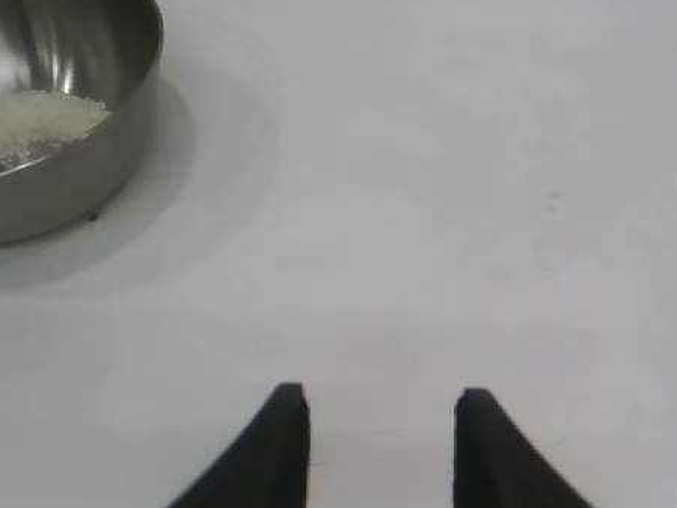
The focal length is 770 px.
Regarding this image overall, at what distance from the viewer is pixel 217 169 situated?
47.3 cm

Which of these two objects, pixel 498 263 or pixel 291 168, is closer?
pixel 498 263

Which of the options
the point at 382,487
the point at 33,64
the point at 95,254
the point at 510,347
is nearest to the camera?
the point at 382,487

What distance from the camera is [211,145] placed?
0.487m

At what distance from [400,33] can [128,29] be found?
0.625ft

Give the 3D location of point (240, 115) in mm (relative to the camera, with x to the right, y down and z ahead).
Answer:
(-63, -90, 505)

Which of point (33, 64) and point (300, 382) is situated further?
point (33, 64)

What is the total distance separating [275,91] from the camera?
51.9 cm

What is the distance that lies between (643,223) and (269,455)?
379 millimetres

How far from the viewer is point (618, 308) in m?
0.392

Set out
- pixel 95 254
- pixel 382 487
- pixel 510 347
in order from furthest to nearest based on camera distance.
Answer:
pixel 95 254, pixel 510 347, pixel 382 487

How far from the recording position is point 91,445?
0.362 meters

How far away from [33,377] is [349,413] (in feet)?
0.504

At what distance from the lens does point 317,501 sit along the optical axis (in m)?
0.338

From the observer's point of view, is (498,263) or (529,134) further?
(529,134)

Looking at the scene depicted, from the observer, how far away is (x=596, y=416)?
35.4 cm

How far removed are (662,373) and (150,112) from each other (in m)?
0.298

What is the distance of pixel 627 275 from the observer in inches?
15.94

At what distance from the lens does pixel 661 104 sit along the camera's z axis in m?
0.490

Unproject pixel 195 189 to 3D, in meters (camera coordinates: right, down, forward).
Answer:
(-0.084, -0.038, 0.464)

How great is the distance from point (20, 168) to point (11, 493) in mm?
143

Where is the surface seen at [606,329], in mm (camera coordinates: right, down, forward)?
(135, 38, 384)

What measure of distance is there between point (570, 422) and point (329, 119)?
0.807 feet
